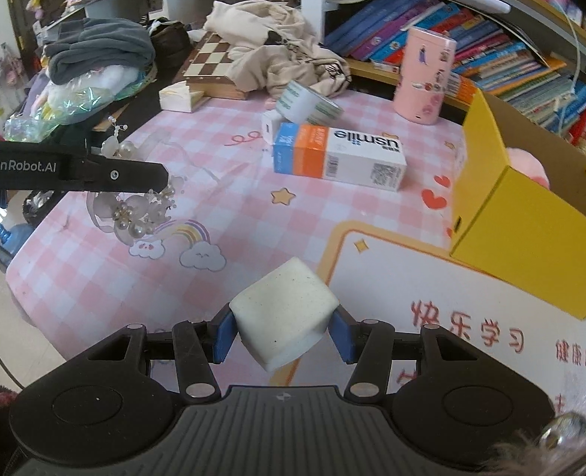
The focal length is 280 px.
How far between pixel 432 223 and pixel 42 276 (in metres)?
0.454

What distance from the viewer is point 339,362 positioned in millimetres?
196

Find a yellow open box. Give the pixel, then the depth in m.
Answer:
(515, 233), 0.193 m

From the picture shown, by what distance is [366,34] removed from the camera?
0.463 meters

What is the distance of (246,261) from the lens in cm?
24.9

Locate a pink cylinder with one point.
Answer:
[426, 76]

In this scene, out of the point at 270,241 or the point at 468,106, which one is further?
the point at 468,106

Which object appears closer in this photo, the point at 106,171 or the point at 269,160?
the point at 106,171

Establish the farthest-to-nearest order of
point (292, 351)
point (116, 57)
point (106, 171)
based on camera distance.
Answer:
point (116, 57) > point (292, 351) > point (106, 171)

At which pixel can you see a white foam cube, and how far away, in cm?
(286, 312), 12.2 cm

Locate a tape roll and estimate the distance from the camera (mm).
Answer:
[308,102], 309 mm

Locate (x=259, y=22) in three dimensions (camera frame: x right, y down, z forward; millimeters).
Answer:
(-53, -371, 372)

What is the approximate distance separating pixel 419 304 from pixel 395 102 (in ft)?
1.233

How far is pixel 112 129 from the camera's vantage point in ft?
1.305

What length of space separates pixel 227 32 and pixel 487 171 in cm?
43.9

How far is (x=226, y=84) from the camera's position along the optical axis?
1.367ft

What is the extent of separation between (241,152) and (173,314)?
225 mm

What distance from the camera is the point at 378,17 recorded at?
42.3 cm

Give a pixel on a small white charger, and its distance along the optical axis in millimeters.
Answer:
(271, 127), 333 millimeters

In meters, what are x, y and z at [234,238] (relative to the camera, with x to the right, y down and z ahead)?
(-0.056, 0.000, 0.265)

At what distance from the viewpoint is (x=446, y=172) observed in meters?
0.343

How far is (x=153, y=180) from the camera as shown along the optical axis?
0.122m
